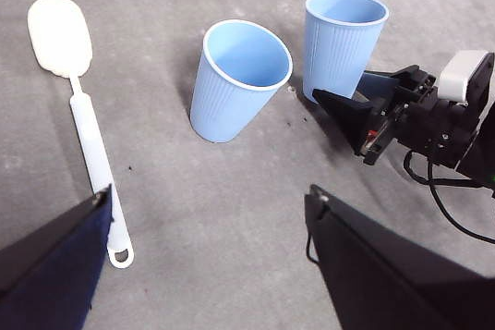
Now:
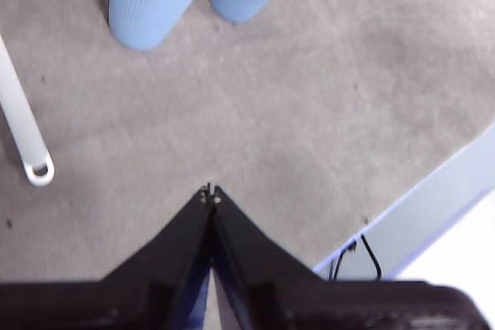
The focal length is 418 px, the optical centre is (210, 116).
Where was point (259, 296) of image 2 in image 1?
on the gripper
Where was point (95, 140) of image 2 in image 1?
[171, 228]
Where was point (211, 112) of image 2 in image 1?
[282, 206]
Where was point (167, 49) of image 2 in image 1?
[241, 142]
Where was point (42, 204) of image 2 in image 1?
[119, 289]
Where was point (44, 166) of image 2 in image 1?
[125, 251]
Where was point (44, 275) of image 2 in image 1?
out of view
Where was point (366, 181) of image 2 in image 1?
hidden
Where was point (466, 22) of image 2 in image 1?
out of view
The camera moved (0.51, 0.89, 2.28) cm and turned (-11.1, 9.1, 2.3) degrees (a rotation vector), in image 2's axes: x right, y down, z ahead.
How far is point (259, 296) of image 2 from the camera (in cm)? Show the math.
In image 1: it moves with the camera, so can't triangulate
Depth by eye: about 6.5 cm
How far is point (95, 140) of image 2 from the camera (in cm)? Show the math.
In image 1: (171, 228)
Lens distortion: small
Corrected for the turn = (171, 228) rotated by (11.1, -9.1, -2.3) degrees = (108, 149)
Disparity in x = 108 - 95 = 13 px
Pixels from centre = 108 - 210 = -102 px
Depth = (focal length * move right - pixels from centre * move ahead) / disparity = (418 * 0.51 - (-102) * 2.28) / 13 = (213.18 - (-232.56)) / 13 = 445.74 / 13 = 34.3 cm
